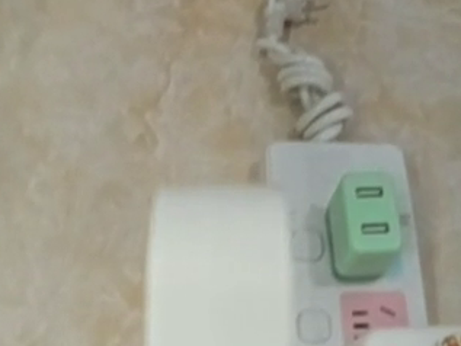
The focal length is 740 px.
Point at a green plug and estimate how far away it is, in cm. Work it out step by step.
Position in the image: (364, 227)
Edge pixels: (357, 173), (370, 277)
Apparent size = sqrt((370 - 357)^2 + (277 - 173)^2) = 105 px
Real size: about 5.0 cm
Depth = focal length * real size / apparent size = 740 * 5.0 / 105 = 35.2 cm
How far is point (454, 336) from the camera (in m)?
0.289
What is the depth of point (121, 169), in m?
0.414
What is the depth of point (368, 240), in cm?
32.3
